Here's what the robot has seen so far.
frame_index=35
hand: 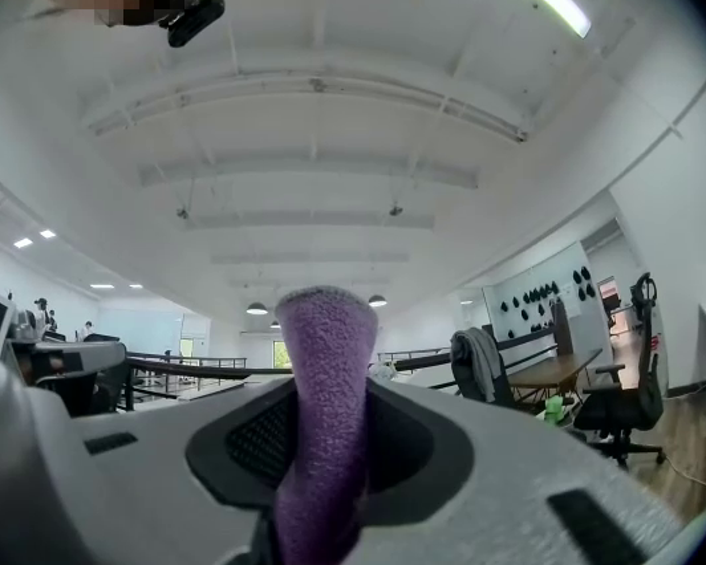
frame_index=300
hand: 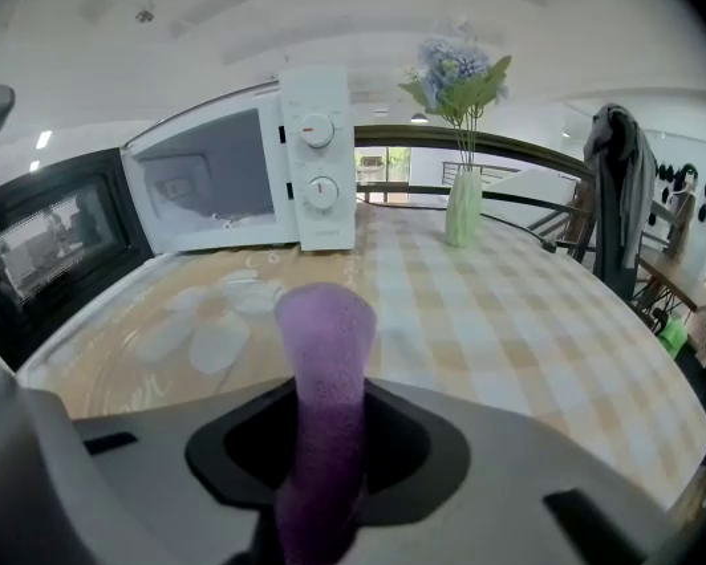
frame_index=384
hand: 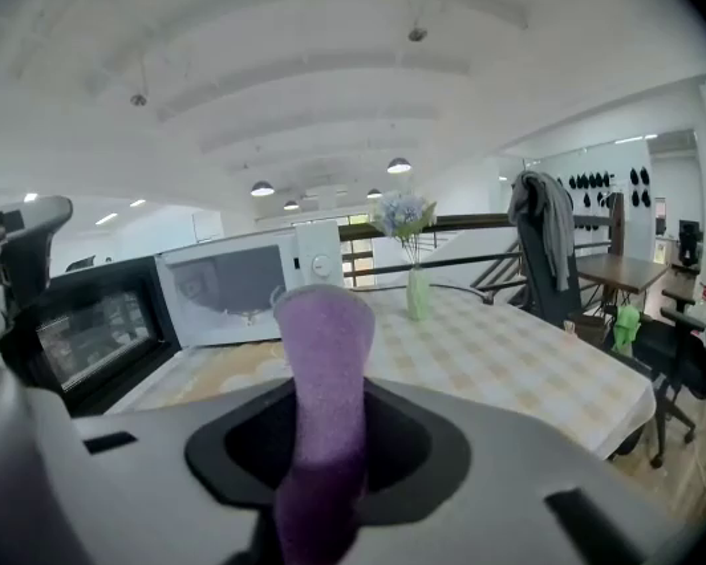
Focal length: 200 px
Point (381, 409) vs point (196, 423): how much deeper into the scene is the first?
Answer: 0.03 m
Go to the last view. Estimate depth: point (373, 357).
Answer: 0.36 m
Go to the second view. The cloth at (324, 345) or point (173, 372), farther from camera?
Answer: point (173, 372)
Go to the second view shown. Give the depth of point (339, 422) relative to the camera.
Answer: 0.08 m
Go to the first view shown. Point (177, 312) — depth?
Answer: 4.87 m
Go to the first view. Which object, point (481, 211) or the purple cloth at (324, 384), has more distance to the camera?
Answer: point (481, 211)
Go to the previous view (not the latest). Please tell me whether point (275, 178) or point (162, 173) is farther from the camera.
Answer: point (162, 173)
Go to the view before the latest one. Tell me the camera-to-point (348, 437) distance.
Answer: 0.08 m
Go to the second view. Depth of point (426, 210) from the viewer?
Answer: 0.55 m
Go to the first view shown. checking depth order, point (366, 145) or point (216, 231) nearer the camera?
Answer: point (366, 145)
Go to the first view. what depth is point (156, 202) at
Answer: 2.42 m
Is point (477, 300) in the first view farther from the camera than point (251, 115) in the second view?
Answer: yes
